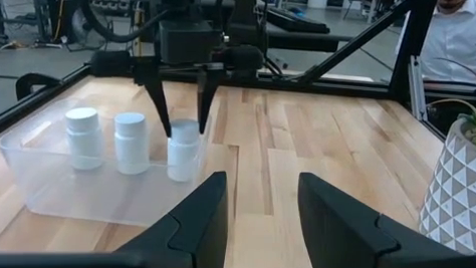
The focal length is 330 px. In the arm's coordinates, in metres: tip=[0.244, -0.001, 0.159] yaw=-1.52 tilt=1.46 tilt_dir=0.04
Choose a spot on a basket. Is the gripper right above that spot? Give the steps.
Basket: at (41, 179)
Spot straight below the gripper: below the image
Offset right in the image ≈ -0.189 m
Offset up in the image ≈ 0.169 m
Image right, in the arm's axes = (cos(yaw), sin(yaw)) = (cos(-1.52), sin(-1.52)) = (0.051, -0.999)
Image up, in the arm's axes = (-sin(yaw), cos(yaw)) = (0.999, 0.051)
Move = offset right · image right + offset up · image up = -0.189 · (0.051, -0.999) + 0.169 · (0.999, 0.051) = (0.159, 0.197) m
Target = tip + move = (0.244, -0.001) + (0.159, 0.197) = (0.403, 0.196) m
Length of the move = √(0.159² + 0.197²) = 0.253 m
Lined up (within 0.02 m)? 0.253 ≥ 0.02, so no
